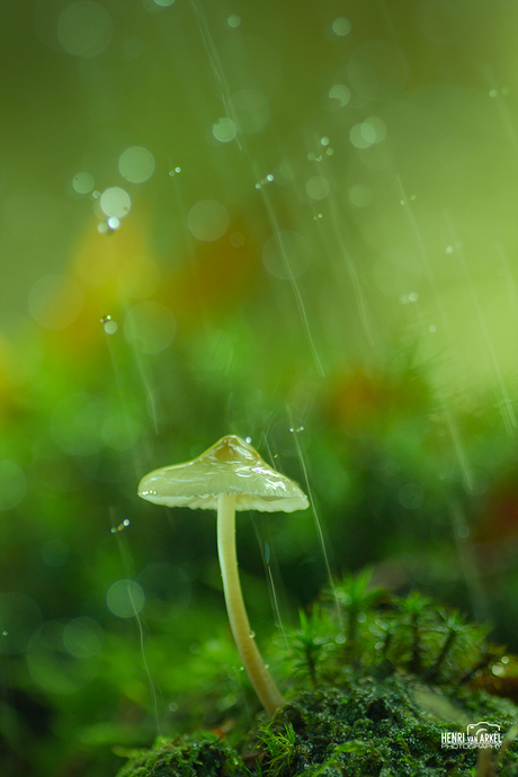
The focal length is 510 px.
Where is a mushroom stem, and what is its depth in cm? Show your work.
Position in the image: (238, 608)
Edge pixels: (220, 496), (269, 714)
Apparent size = √((269 − 220)² + (714 − 496)²) = 223 px
Real size ≈ 2.9 cm
Distance from the camera = focal length × real size ÷ apparent size = 510 × 2.9 ÷ 223 = 6.6 cm
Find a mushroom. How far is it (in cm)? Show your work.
Position in the image: (226, 496)
Edge pixels: (215, 444), (269, 714)
Apparent size = √((269 − 215)² + (714 − 444)²) = 275 px
Real size ≈ 3.5 cm
Distance from the camera = focal length × real size ÷ apparent size = 510 × 3.5 ÷ 275 = 6.5 cm
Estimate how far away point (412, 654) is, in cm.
7.2
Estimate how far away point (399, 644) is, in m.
0.073
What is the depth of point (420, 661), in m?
0.072
